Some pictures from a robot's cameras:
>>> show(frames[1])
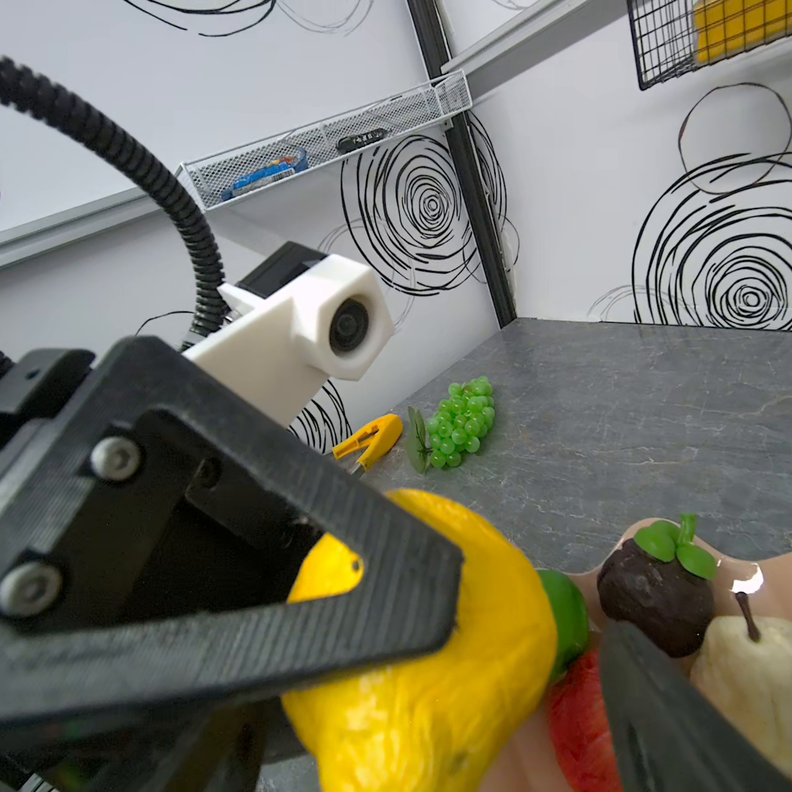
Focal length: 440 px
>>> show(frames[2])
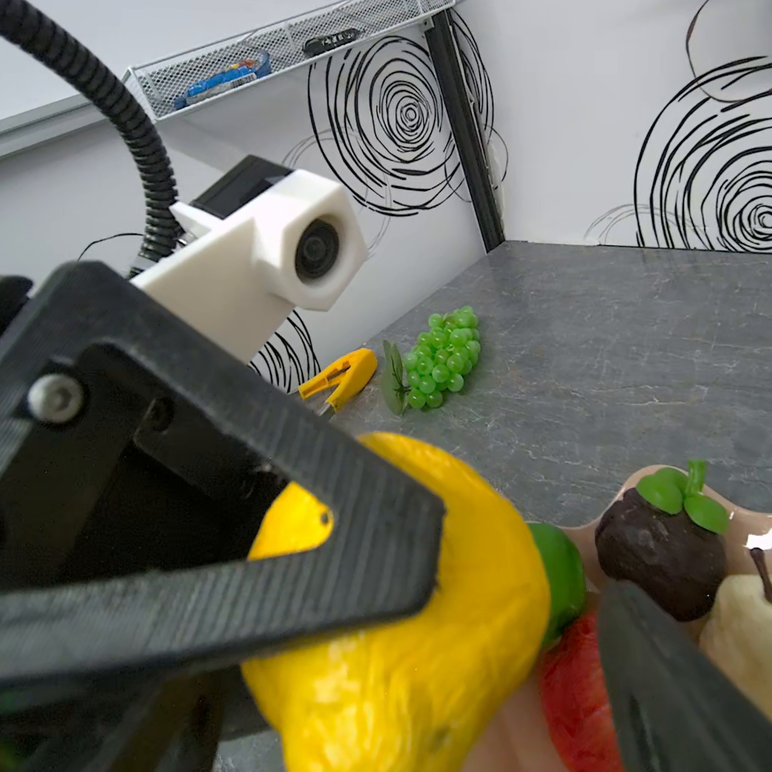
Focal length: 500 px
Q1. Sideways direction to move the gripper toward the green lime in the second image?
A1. right

